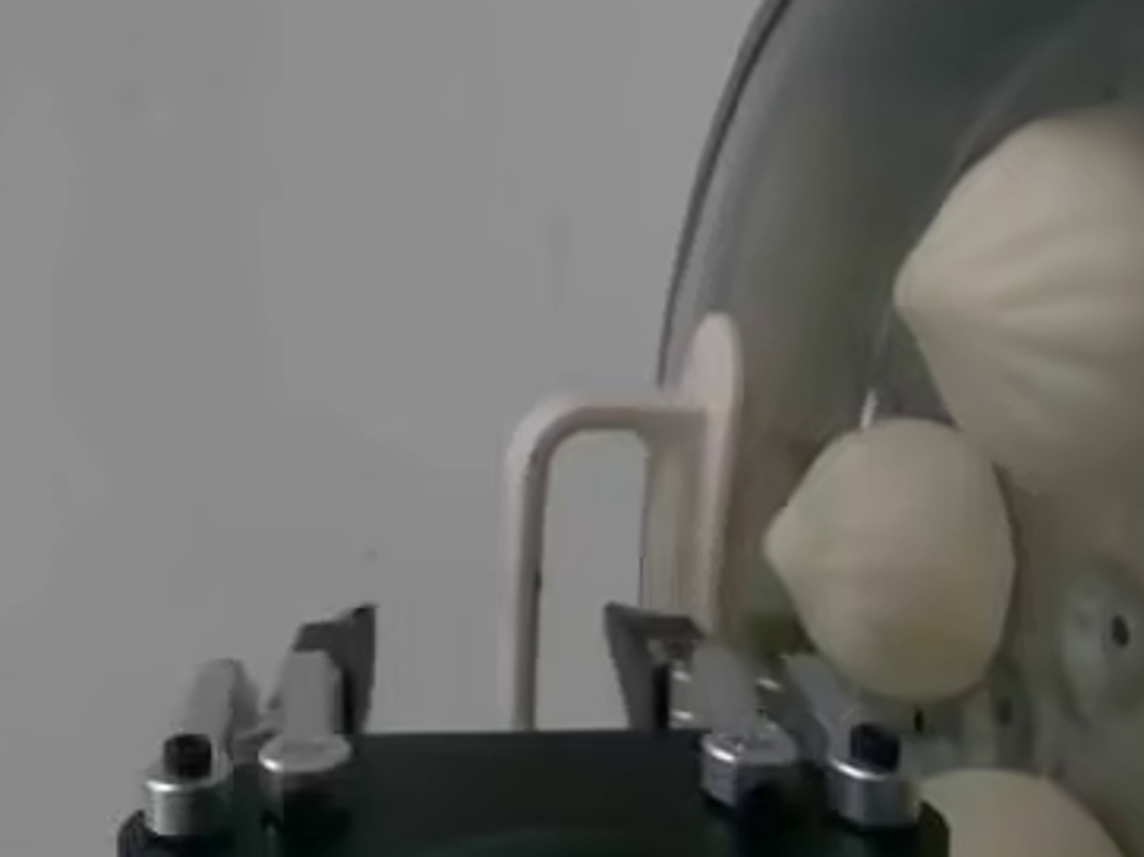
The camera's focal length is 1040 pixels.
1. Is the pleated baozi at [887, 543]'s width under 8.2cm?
yes
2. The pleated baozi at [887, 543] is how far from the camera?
26.7cm
